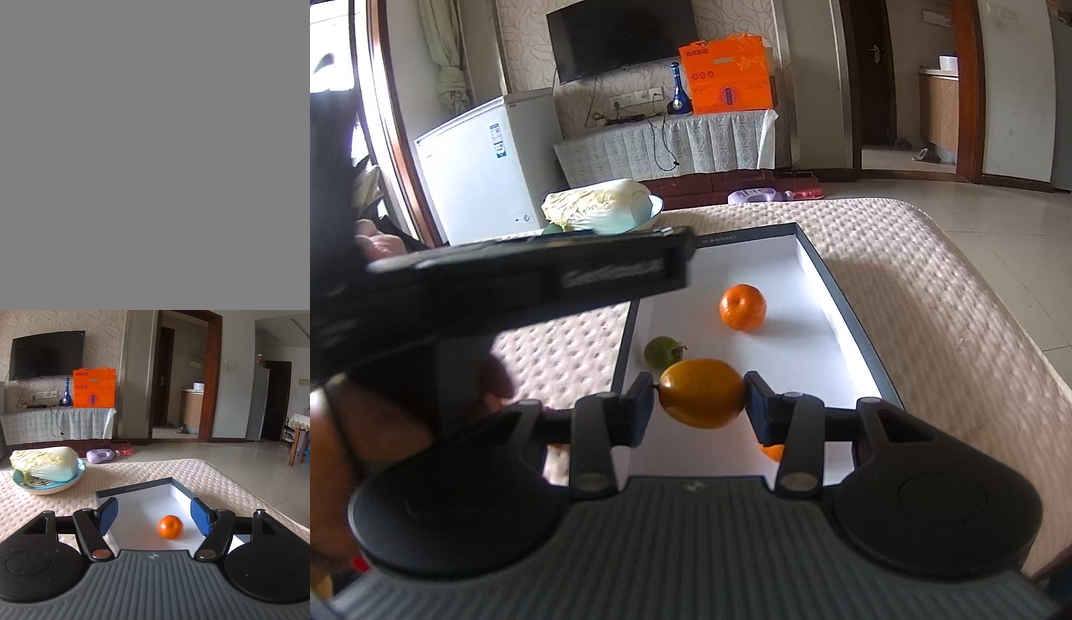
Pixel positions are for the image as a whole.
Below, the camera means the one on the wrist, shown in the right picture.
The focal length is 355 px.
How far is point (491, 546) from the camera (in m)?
0.035
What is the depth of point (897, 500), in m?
0.045
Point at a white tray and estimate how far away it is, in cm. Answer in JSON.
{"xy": [849, 329], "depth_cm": 25.3}
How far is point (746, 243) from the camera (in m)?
0.399
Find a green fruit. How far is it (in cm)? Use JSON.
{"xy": [663, 351], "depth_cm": 27.1}
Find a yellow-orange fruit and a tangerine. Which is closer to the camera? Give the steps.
Yellow-orange fruit: at (702, 392), depth ≈ 12.1 cm
Tangerine: at (742, 307), depth ≈ 29.0 cm
Comparison: 12.1 < 29.0
Answer: yellow-orange fruit
